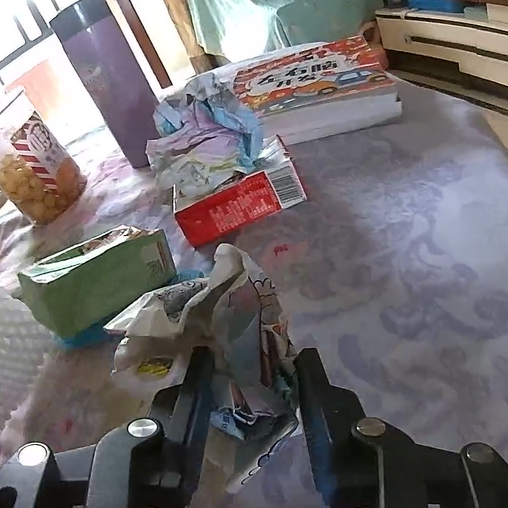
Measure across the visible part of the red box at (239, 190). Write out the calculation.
Real span ~ 7.5 cm
Endpoints: (175, 219), (294, 167)
Span in pixels = sqrt((294 - 175)**2 + (219 - 167)**2) = 130 px
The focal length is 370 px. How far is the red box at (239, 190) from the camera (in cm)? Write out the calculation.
Depth = focal length * real span / span in pixels = 370 * 7.5 / 130 = 21.3 cm
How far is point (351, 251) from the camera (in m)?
0.171
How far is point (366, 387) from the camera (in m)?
0.124
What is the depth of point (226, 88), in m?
0.190
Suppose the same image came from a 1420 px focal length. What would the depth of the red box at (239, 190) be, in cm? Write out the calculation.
Depth = focal length * real span / span in pixels = 1420 * 7.5 / 130 = 81.9 cm
